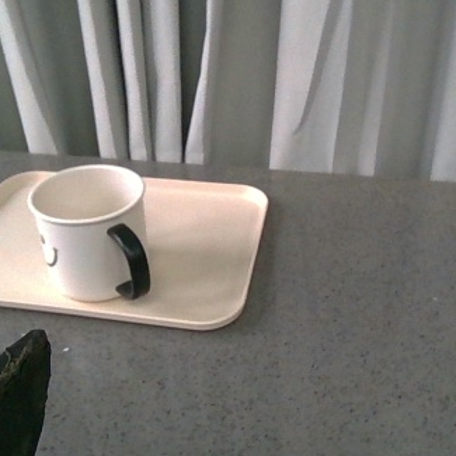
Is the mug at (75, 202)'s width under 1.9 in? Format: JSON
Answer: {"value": false}
